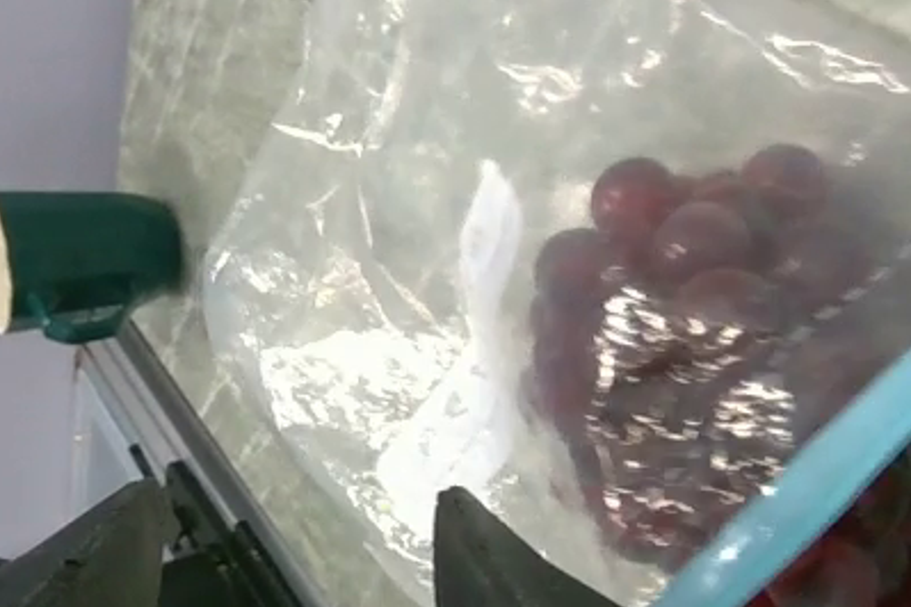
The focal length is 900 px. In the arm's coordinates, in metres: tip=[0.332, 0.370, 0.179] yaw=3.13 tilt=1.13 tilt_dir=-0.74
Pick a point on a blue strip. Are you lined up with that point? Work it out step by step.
Blue strip: pixel (848, 452)
Spot straight below the gripper: (641, 427)
Error right in the image ≈ 0.048 m
Error up in the image ≈ 0.008 m, after correcting for the viewing angle (in raw pixels, the point is below the landing spot)
Image right, in the arm's axes = (cos(yaw), sin(yaw)) = (cos(3.13), sin(3.13)) = (-1.000, 0.012)
Image up, in the arm's axes = (-sin(yaw), cos(yaw)) = (-0.012, -1.000)
Move = error right · image right + error up · image up = 0.048 · (-1.000, 0.012) + 0.008 · (-0.012, -1.000) = (-0.048, -0.007) m
Goal = tip + move = (0.332, 0.370) + (-0.048, -0.007) = (0.284, 0.363) m
Length of the move = √((-0.048)² + (-0.007)²) = 0.049 m
Lined up (within 0.02 m)? 0.049 ≥ 0.02, so no
